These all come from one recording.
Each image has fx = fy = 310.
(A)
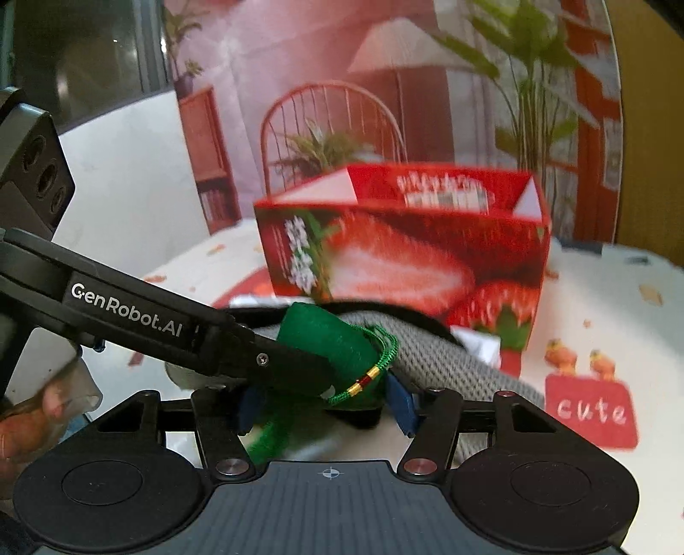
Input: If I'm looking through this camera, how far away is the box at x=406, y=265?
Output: Roughly 11.8 inches
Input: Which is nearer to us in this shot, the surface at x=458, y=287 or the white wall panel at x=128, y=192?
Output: The surface at x=458, y=287
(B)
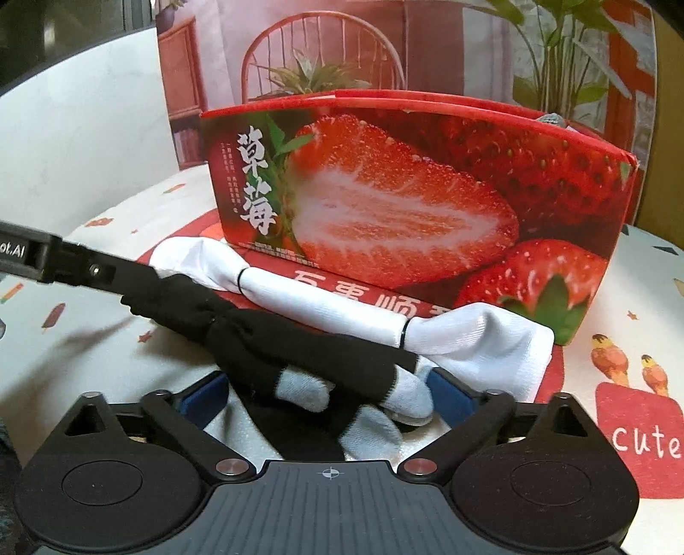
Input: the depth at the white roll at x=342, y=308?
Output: Roughly 7.5 inches
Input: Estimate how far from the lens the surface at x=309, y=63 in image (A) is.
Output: Roughly 26.0 inches
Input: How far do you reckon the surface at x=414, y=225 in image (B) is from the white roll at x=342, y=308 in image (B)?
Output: Roughly 2.7 inches
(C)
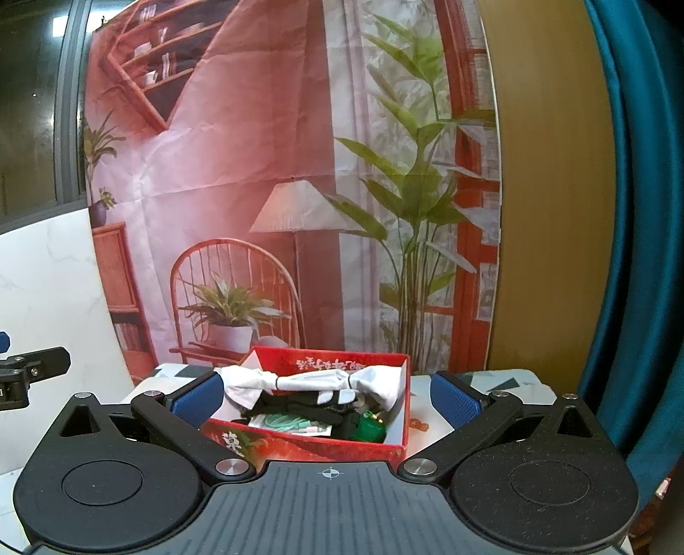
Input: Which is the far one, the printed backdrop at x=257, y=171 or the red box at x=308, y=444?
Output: The printed backdrop
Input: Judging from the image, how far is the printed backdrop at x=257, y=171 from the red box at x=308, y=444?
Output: Roughly 26.0 inches
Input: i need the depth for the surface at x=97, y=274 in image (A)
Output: Roughly 2.8 inches
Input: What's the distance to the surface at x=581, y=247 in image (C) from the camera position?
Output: Roughly 24.8 inches
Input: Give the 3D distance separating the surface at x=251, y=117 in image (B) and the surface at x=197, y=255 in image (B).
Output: Roughly 4.5 inches
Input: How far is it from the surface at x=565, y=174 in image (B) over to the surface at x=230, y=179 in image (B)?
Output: Roughly 10.0 inches
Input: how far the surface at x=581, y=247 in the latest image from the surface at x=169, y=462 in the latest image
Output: Roughly 36.2 inches
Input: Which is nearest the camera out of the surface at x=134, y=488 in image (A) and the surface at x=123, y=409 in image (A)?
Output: The surface at x=134, y=488 in image (A)
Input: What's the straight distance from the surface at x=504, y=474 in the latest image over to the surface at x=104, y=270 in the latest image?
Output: Roughly 49.7 inches
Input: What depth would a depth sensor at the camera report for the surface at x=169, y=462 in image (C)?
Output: Roughly 2.1 inches
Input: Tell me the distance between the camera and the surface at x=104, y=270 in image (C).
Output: Roughly 38.2 inches
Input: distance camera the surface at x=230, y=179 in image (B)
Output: Roughly 10.2 inches
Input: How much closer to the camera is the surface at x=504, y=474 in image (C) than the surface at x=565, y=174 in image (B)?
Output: 2.8 inches
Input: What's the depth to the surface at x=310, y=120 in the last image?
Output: Roughly 27.5 inches
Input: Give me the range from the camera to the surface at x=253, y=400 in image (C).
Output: Roughly 21.2 inches
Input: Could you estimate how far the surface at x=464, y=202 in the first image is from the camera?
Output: Roughly 17.7 inches
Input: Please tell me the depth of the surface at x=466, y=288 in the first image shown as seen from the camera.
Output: Roughly 10.9 inches
